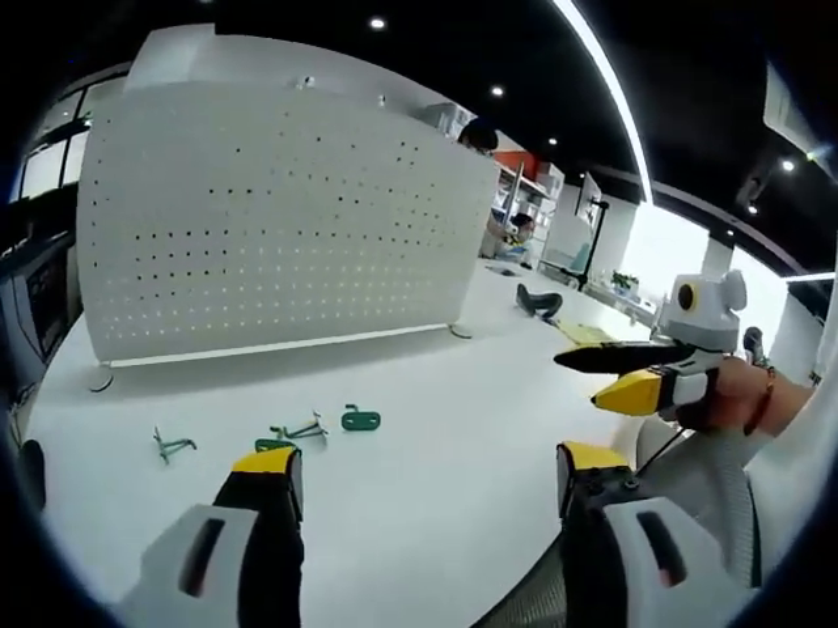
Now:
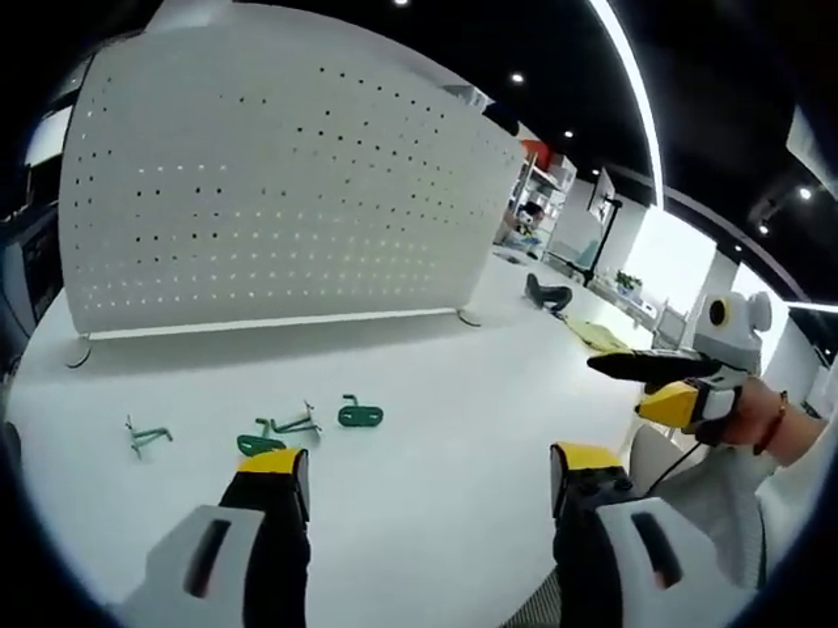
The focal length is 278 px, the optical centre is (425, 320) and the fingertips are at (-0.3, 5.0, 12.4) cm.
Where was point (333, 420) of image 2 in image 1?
[337, 425]
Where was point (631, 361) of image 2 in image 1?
[598, 354]
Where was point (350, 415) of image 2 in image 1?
[351, 420]
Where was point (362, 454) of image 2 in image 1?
[364, 457]
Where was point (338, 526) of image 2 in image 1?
[339, 528]
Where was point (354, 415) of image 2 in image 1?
[355, 420]
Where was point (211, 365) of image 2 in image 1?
[222, 386]
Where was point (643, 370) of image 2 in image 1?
[609, 362]
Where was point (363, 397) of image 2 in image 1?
[363, 405]
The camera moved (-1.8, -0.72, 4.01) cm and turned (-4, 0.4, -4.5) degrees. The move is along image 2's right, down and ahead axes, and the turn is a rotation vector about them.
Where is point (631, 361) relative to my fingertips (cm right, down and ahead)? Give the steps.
Match in image 1: (598, 354)
Lens distortion: too large to triangulate
Depth by eye ≈ 19.8 cm
Right of the camera ≈ 18.6 cm
Down from the camera ≈ 3.7 cm
From the fingertips = (right, down, depth) − fingertips = (18.6, 3.7, 19.8) − (-0.3, 5.0, 12.4) = (18.9, -1.3, 7.4) cm
Between the fingers? no
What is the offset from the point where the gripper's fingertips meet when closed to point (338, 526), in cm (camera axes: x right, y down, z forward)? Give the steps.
Match in image 1: (339, 528)
Lens distortion: too large to triangulate
Depth by eye ≈ 15.9 cm
Right of the camera ≈ -6.6 cm
Down from the camera ≈ 15.6 cm
From the fingertips = (right, down, depth) − fingertips = (-6.6, 15.6, 15.9) − (-0.3, 5.0, 12.4) = (-6.3, 10.6, 3.5) cm
Between the fingers? no
